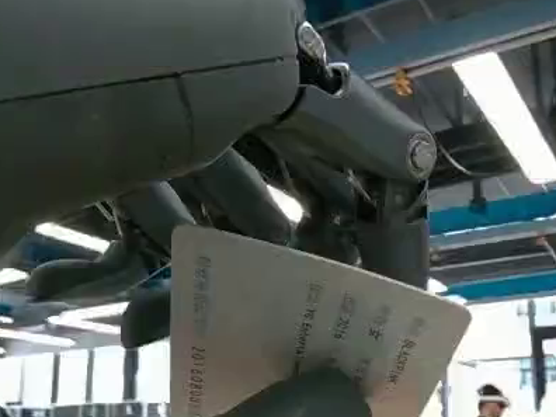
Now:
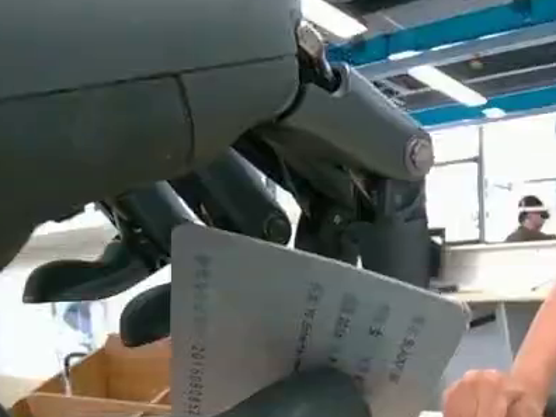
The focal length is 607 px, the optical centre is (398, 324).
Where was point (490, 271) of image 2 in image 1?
out of view
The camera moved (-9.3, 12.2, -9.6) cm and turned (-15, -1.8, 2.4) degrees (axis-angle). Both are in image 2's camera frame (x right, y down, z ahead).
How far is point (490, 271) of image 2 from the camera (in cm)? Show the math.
Match in image 1: out of view, so can't triangulate
Estimated depth: about 291.3 cm
